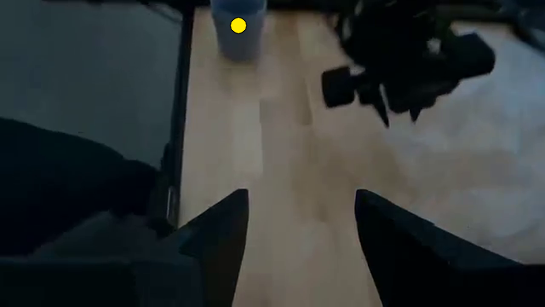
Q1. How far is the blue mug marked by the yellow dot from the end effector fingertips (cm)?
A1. about 40 cm

